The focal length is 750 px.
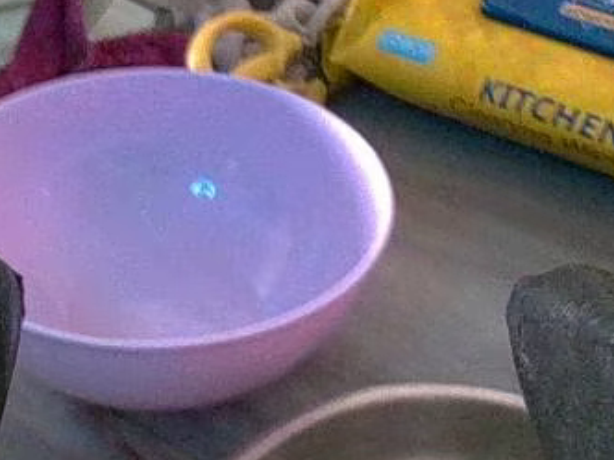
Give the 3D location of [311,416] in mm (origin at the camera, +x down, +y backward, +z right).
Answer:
(51, -205, 1)

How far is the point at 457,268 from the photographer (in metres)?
0.305

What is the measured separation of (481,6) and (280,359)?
239 millimetres

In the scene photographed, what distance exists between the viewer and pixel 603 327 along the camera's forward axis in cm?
8.2

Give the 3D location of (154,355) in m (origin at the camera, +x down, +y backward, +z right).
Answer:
(0.030, -0.174, -0.036)

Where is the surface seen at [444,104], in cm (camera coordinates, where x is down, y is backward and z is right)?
(-5.8, -36.0, 6.3)

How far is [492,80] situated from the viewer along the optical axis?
1.130ft

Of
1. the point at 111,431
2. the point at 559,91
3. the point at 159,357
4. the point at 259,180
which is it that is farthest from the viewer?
the point at 559,91

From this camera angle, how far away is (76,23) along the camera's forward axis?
13.14 inches

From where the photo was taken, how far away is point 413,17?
365mm

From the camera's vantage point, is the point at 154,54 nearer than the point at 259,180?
No

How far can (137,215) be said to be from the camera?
27.7 cm

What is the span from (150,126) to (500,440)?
0.166 m

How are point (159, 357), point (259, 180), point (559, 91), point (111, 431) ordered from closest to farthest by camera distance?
point (159, 357), point (111, 431), point (259, 180), point (559, 91)

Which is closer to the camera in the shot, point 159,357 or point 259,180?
point 159,357

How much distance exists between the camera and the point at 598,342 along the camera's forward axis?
8.1cm

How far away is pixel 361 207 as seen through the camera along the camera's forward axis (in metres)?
0.240

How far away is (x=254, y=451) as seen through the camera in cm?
19.5

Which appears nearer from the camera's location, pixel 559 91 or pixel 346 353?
pixel 346 353

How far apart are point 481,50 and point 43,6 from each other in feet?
0.659

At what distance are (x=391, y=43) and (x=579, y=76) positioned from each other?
84 millimetres

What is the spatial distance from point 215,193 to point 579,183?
17.9 centimetres

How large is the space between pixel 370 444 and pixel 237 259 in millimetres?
90
